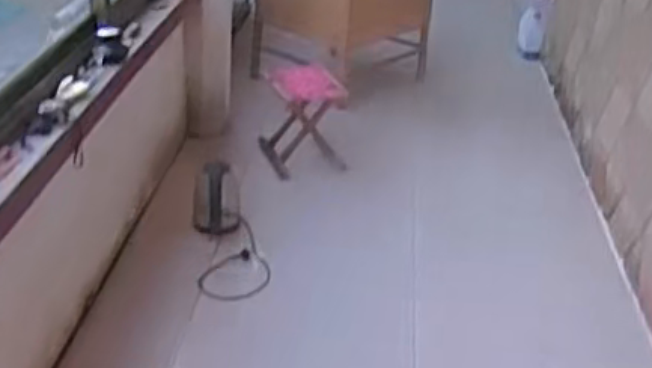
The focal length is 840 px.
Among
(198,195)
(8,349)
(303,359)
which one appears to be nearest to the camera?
(8,349)

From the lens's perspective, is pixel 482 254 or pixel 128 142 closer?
pixel 128 142

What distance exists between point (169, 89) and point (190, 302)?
818 millimetres

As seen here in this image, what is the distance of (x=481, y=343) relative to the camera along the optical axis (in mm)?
2197

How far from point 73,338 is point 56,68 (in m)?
0.682

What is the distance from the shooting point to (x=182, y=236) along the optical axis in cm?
241.5

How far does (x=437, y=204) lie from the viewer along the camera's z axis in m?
2.790

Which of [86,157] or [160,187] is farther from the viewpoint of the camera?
[160,187]

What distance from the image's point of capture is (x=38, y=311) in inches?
71.77

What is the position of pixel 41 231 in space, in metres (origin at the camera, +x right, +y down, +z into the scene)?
(-0.593, 0.099, 1.693)

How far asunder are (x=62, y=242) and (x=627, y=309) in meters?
1.444

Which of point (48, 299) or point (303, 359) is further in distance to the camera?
point (303, 359)

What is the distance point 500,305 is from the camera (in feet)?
7.600

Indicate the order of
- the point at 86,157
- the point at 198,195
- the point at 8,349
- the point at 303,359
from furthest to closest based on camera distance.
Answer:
the point at 198,195 → the point at 303,359 → the point at 86,157 → the point at 8,349

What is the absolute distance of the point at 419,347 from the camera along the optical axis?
2.190m

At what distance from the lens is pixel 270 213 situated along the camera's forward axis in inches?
106.19

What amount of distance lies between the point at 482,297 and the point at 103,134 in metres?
1.107

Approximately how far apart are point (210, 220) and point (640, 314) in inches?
46.53

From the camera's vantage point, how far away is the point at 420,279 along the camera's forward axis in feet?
7.974

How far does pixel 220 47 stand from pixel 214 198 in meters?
0.707

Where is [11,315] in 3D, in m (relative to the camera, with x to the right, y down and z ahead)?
(-0.634, 0.266, 1.634)

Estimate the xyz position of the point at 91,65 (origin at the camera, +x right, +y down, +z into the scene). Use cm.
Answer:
(-57.4, -28.9, 199.3)

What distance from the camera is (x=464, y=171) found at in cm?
288.5
